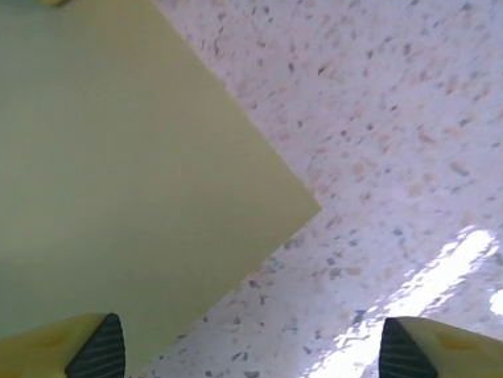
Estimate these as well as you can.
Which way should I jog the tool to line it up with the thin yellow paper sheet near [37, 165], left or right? Confirmed: left.
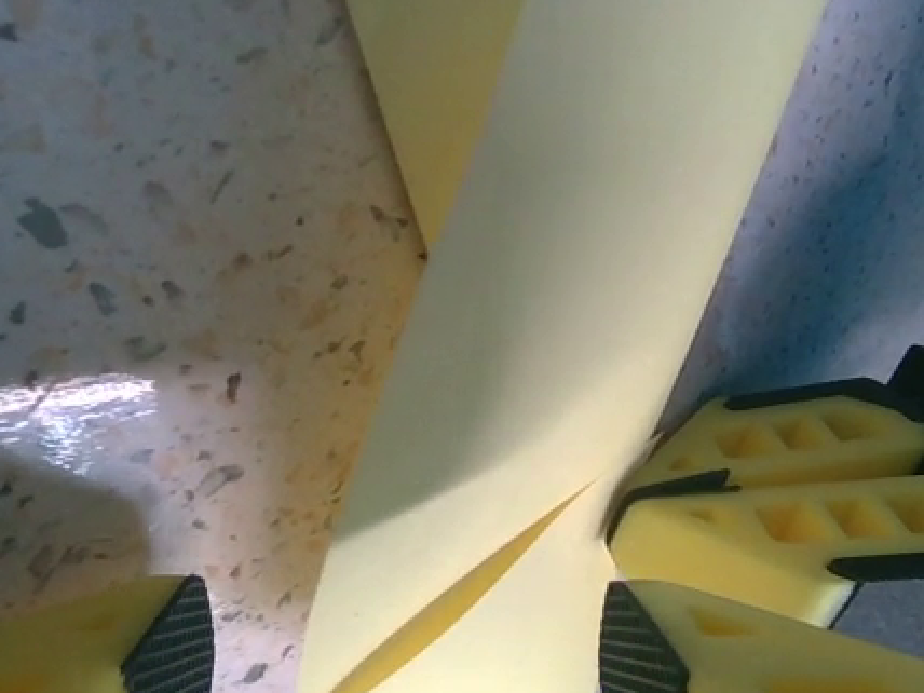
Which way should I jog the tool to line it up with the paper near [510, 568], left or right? Confirmed: right.
